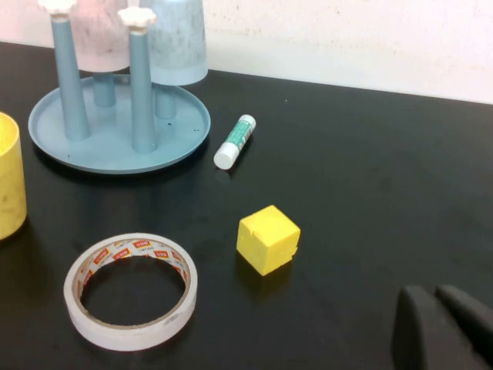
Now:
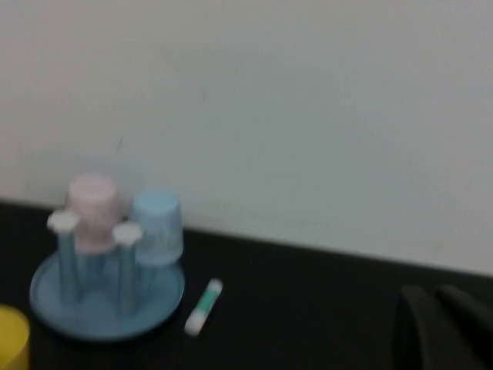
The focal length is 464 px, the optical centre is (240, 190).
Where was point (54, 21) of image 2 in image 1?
out of view
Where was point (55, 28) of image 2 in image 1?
out of view
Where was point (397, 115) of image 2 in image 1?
out of view
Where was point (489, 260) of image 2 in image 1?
out of view
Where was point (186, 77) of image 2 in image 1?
out of view
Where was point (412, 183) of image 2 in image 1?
out of view
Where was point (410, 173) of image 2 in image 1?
out of view
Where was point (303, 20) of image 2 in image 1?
out of view
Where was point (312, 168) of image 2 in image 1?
out of view
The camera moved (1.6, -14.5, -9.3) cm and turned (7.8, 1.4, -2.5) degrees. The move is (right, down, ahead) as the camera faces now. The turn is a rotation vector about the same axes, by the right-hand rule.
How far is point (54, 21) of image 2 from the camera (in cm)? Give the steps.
Match in image 1: out of view, so can't triangulate
Estimated depth ≈ 58.5 cm
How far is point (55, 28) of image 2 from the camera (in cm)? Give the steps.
Match in image 1: out of view, so can't triangulate
Estimated depth ≈ 58.8 cm
